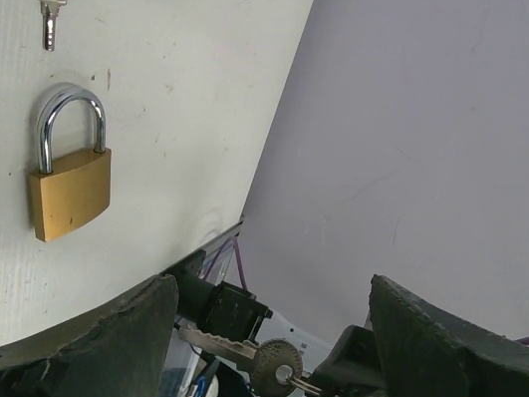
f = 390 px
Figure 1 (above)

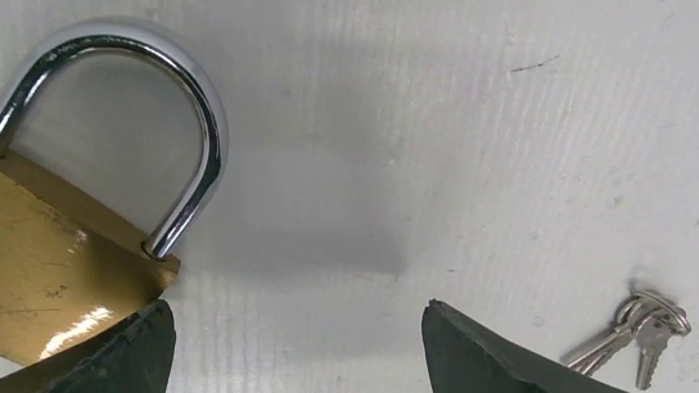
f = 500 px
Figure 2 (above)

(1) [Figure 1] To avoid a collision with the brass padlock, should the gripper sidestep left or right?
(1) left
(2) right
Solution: (2) right
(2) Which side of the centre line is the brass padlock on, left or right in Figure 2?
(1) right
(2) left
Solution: (2) left
